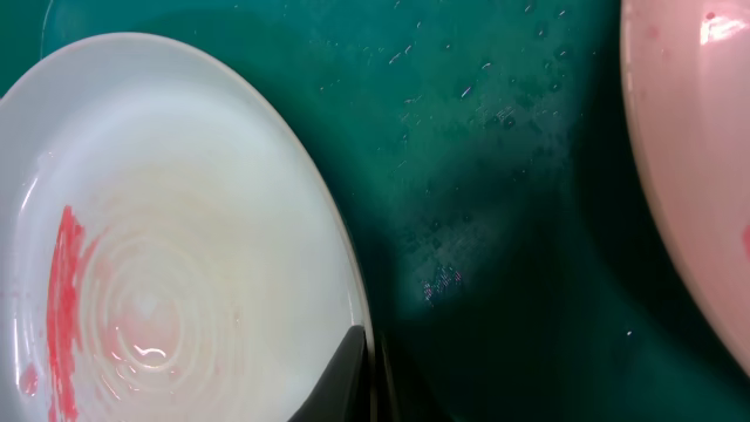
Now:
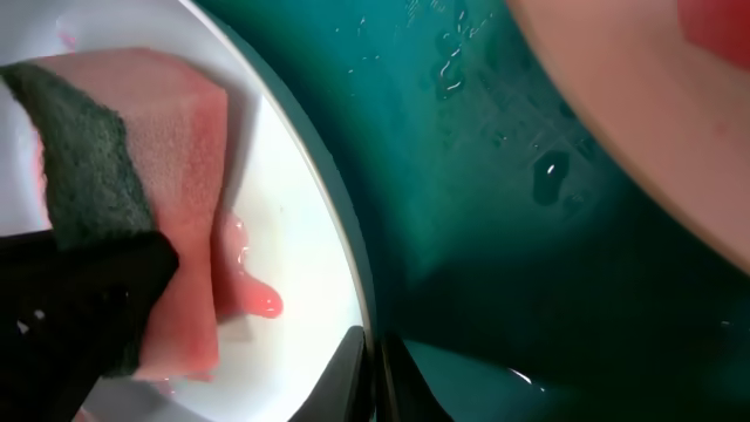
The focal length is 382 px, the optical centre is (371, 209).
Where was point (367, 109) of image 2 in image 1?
[447, 259]
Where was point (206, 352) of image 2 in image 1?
out of view
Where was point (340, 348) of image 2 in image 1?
on the gripper
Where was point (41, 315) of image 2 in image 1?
moved
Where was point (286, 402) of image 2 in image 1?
out of view
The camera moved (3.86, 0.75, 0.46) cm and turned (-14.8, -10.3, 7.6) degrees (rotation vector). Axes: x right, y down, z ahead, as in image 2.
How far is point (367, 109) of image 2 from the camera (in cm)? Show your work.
Match in image 1: (447, 259)
Lens distortion: small
With the camera's turn undone = (447, 259) rotated by (14.8, 10.3, -7.6) degrees = (522, 144)
Shift in x = 522 - 367 = 155 px
Pixels from centre = 522 - 371 = 151 px
Depth = (focal length * move right - pixels from centre * move ahead) / shift = (382 * 3.86 - 151 * 0.46) / 155 = (1474.52 - 69.46) / 155 = 1405.06 / 155 = 9.1 cm
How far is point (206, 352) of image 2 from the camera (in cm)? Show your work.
Match in image 1: out of view, so can't triangulate
Estimated depth: about 11.9 cm
